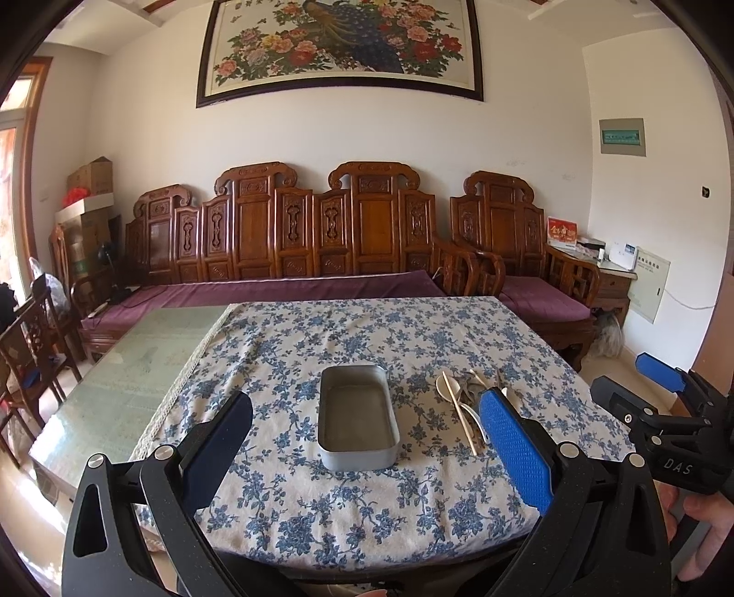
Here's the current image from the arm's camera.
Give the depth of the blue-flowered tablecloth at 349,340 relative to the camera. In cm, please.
approximately 73.4cm
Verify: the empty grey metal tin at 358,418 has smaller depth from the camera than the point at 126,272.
yep
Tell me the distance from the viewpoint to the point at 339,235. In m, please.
approximately 1.537m
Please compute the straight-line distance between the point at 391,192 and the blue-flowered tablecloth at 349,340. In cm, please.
approximately 109.2cm
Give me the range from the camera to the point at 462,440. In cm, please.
approximately 43.4cm
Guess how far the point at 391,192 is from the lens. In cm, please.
approximately 150.1cm
